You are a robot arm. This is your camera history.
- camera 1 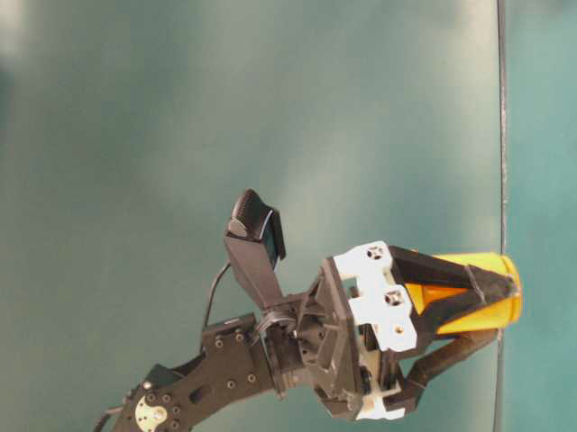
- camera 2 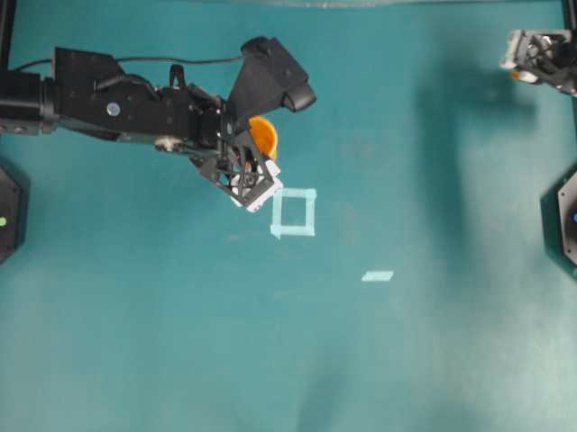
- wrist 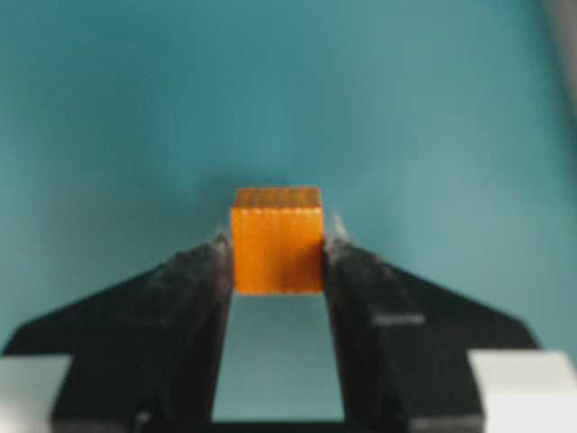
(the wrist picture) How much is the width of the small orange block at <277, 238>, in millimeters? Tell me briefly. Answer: Just about 23 mm.
